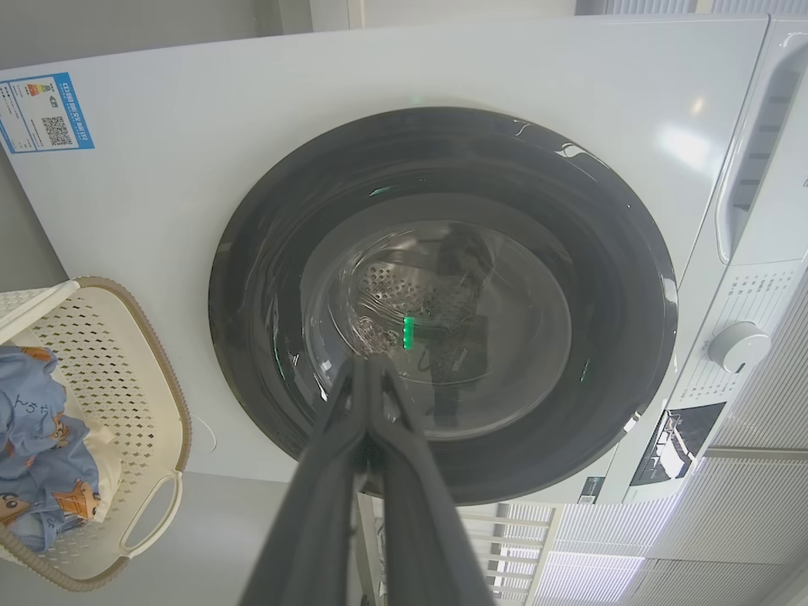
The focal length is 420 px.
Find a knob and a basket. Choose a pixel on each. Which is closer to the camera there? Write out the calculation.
Knob: pixel (739, 346), depth ≈ 40.4 cm
Basket: pixel (81, 318), depth ≈ 45.2 cm
Depths: 40.4 < 45.2
Closer: knob
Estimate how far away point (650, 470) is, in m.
0.538
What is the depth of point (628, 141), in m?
0.336
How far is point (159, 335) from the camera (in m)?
0.512
